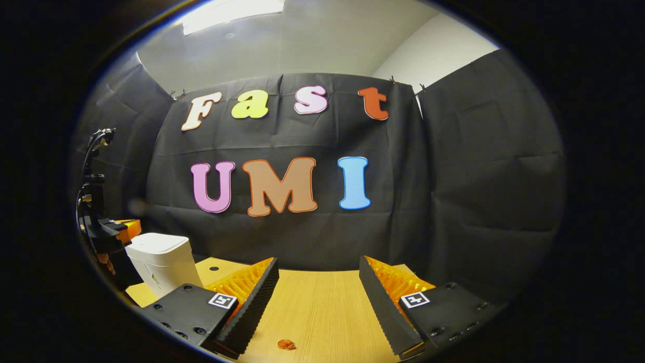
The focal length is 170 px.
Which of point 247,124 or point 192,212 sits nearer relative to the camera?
point 192,212

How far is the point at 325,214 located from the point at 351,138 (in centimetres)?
45.4

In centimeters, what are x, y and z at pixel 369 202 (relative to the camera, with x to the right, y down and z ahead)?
(22.1, 10.7, 77.2)

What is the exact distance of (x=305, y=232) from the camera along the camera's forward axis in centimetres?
74.9

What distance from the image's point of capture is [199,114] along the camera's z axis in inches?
31.64

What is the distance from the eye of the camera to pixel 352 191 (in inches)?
30.61

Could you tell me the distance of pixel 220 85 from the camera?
0.859m

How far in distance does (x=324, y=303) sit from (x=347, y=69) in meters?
2.499

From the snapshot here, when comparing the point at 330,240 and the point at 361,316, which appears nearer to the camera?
the point at 361,316

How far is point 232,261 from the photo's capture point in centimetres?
72.7

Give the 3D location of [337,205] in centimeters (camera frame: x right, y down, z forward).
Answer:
(7.1, 12.3, 77.3)

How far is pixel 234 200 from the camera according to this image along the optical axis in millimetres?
759

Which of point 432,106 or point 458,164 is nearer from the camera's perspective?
point 458,164

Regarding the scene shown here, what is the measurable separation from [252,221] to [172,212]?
53.4 cm

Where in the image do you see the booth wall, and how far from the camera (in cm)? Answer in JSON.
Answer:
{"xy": [299, 238], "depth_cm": 74.4}

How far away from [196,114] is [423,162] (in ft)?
4.613

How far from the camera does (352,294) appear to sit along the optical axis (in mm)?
477

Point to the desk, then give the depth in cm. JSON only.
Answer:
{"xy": [320, 310], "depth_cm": 37.9}

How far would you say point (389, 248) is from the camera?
2.399ft
